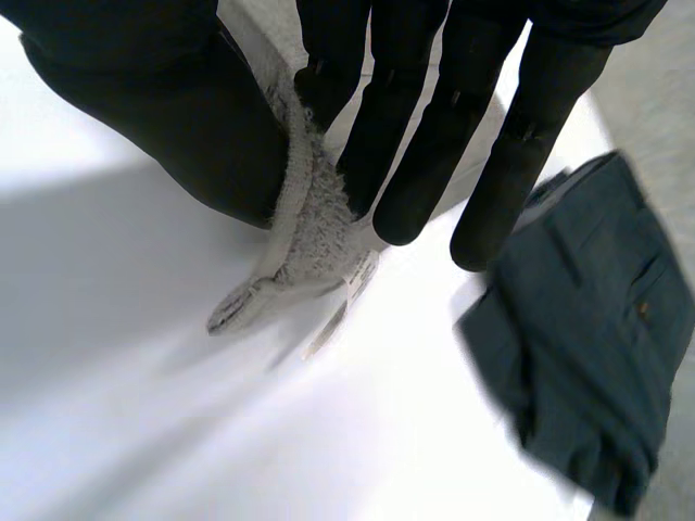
which one closer to camera, the spot at pixel x=72, y=345 or the spot at pixel x=565, y=444?
Answer:
spot at pixel x=72, y=345
camera to the spot at pixel x=52, y=269 distance pls
(in cm) Roughly is fine. Leave out the unit.
Answer:
16
From the camera's point of view, is the spot at pixel x=79, y=308 more than 40 centimeters away? True or false?
Answer:
false
